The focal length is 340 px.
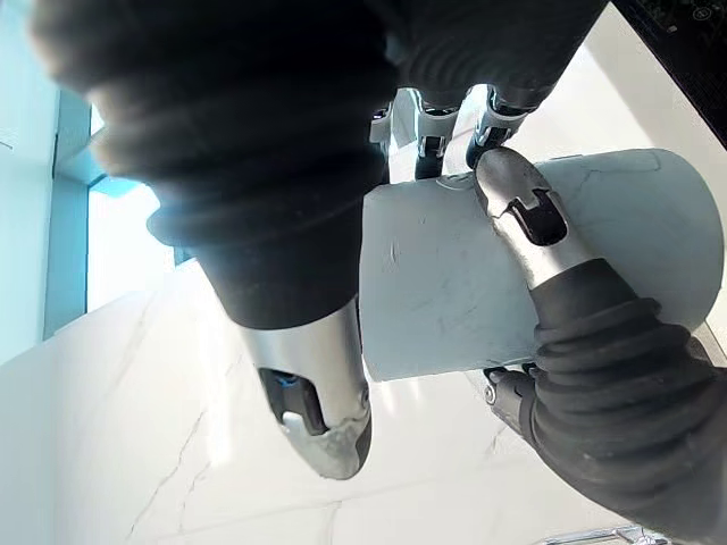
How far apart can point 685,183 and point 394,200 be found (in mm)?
96

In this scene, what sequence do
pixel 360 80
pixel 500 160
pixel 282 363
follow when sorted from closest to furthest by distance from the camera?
pixel 360 80 < pixel 282 363 < pixel 500 160

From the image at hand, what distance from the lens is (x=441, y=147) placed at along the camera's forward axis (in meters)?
0.14

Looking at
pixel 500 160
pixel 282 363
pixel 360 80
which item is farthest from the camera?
pixel 500 160

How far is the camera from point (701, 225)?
0.11m

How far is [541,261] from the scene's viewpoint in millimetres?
98

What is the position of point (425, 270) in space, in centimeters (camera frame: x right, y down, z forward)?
(2.3, -0.5, 11.3)

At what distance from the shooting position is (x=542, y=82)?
8.6cm

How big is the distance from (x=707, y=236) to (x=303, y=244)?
134mm

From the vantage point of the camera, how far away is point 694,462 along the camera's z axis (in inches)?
3.32

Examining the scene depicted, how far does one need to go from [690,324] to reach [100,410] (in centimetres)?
134.3

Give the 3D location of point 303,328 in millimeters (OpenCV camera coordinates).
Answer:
(-10, 8, 66)

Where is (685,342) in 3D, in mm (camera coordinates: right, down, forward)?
(85, 14, 89)

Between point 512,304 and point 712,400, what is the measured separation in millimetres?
52

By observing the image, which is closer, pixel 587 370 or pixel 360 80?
pixel 360 80

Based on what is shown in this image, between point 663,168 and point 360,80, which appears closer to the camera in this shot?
point 360,80

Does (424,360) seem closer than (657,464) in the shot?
No

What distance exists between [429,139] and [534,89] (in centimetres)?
4.8

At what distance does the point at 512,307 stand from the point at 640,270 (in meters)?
0.04

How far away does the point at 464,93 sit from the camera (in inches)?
3.50

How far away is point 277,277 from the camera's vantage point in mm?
59

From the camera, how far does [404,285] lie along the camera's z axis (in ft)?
0.37

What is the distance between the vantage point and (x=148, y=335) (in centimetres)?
105.7
